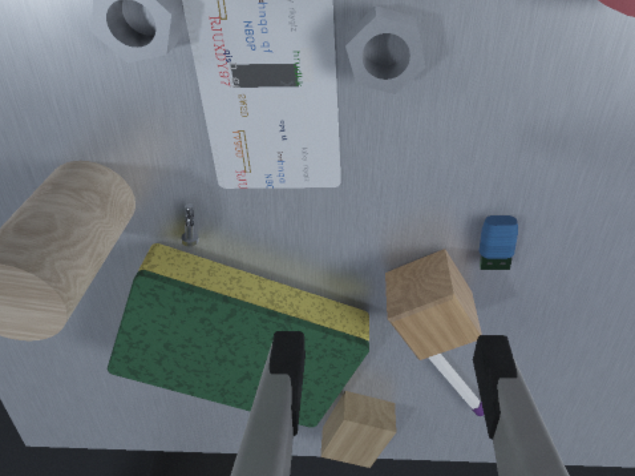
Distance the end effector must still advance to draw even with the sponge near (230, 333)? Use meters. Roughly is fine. 0.08 m
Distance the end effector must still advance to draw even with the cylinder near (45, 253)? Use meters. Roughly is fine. 0.05 m
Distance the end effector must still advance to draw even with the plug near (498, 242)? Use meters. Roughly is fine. 0.10 m
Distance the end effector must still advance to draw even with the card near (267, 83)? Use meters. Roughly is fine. 0.11 m
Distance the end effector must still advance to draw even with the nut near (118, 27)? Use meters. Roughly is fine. 0.10 m
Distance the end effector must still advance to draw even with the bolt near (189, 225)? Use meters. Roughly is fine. 0.10 m
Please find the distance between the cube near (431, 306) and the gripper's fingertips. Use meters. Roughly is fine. 0.11 m
